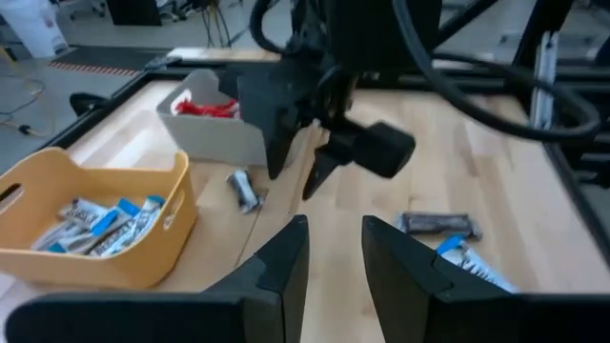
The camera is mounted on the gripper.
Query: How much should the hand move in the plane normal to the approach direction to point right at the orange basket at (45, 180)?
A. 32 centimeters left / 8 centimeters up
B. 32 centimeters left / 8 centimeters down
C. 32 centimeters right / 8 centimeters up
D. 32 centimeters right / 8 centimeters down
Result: B
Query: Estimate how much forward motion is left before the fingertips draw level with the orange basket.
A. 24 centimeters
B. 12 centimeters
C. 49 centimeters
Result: A
